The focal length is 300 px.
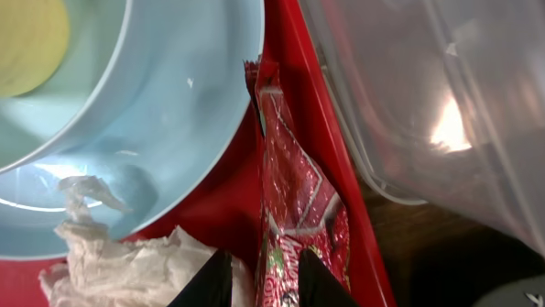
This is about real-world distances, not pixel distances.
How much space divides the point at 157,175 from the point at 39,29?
2.63 inches

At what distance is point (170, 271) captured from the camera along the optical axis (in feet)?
0.341

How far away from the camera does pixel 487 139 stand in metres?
0.141

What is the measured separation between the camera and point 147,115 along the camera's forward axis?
130mm

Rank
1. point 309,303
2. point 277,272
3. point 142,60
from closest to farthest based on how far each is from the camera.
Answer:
point 309,303 → point 277,272 → point 142,60

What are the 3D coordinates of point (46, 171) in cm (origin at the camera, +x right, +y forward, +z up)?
(-10.0, 12.8, -0.8)

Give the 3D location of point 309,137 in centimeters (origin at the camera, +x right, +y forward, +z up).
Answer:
(1.6, 13.3, 0.7)

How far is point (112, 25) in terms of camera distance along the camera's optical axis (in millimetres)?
123

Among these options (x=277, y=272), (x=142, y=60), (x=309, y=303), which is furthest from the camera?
(x=142, y=60)

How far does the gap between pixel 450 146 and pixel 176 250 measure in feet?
0.421

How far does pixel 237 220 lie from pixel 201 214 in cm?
1.6

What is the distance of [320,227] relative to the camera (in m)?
0.118

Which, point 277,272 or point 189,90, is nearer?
point 277,272

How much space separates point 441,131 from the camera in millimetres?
140

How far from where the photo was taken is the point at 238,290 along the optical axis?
110 mm

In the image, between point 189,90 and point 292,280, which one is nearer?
point 292,280

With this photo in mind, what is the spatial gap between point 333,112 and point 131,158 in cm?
9.0

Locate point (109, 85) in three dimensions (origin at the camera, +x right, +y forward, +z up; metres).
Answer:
(-0.067, 0.120, 0.028)

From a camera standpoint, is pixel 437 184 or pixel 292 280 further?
pixel 437 184

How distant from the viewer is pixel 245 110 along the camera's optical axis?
112 mm

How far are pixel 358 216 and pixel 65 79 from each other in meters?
0.136

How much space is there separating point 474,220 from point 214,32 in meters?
0.148

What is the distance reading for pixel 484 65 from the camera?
14.2 centimetres
